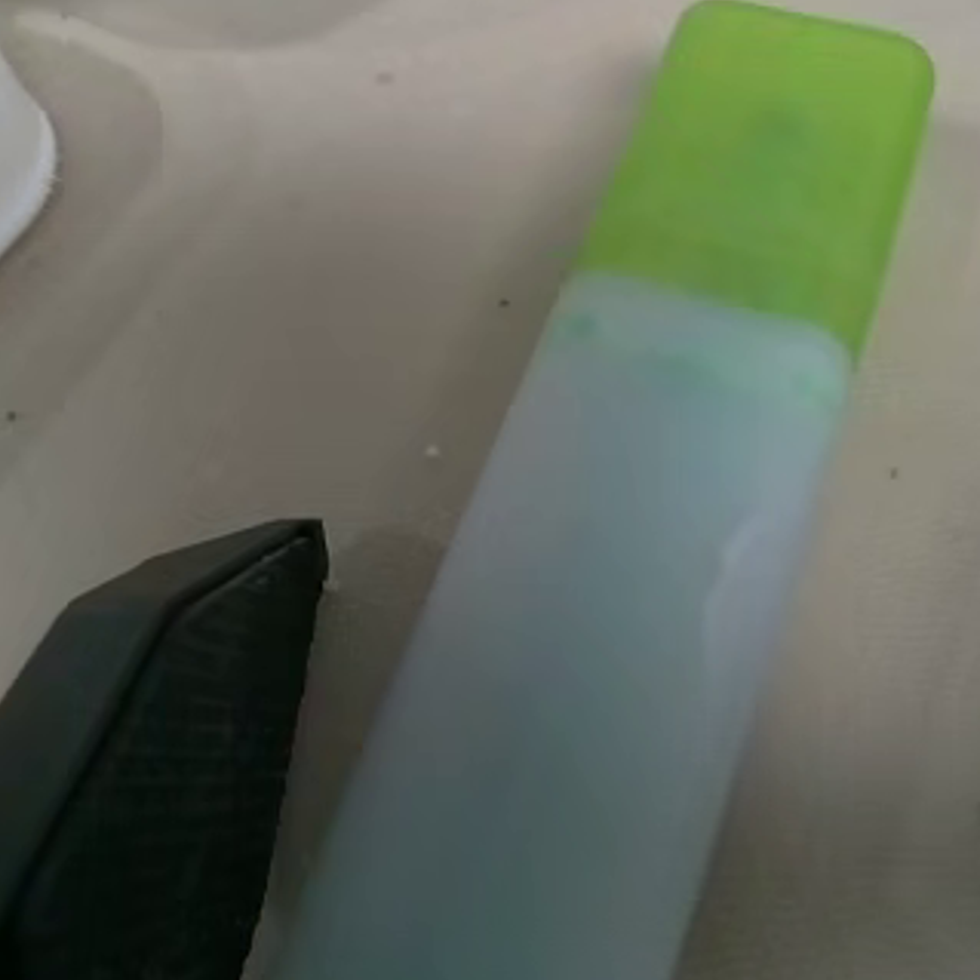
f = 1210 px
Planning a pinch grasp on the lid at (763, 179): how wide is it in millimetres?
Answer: 24 mm
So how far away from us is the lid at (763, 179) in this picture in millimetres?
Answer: 101 mm
